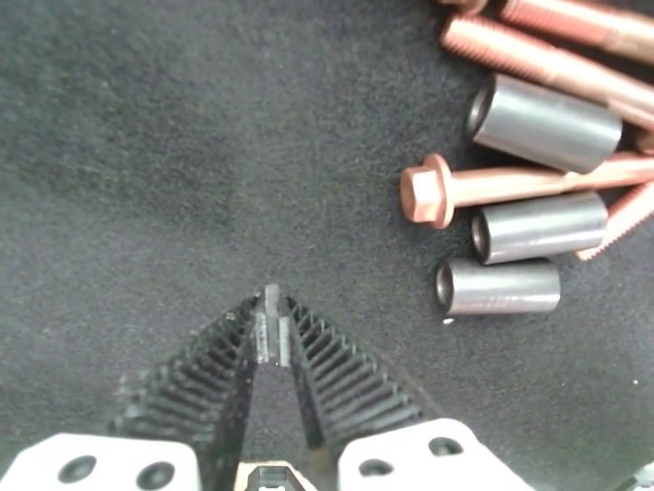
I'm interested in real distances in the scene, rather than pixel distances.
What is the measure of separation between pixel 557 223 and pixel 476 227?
2.1 centimetres

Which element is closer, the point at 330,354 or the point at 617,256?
the point at 330,354

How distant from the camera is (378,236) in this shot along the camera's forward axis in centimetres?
13.9

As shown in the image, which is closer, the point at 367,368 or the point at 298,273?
the point at 367,368

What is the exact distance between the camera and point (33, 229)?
0.441 ft

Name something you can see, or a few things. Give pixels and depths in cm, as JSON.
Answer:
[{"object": "bolt", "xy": [510, 186], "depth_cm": 12.2}]

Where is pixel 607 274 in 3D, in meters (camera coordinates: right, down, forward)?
(0.092, 0.011, 0.147)

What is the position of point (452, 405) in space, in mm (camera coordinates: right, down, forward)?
(49, 60, 169)

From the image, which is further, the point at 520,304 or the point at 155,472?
the point at 520,304

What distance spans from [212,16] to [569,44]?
0.289 ft

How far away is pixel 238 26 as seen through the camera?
0.373 feet

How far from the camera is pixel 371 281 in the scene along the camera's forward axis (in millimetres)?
145

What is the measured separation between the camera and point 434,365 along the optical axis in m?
0.161

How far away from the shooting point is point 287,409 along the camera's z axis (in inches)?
6.62

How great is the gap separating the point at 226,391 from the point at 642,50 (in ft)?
0.401

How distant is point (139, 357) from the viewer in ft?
0.510

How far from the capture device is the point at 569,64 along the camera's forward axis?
11.0 centimetres

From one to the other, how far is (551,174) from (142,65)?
108mm
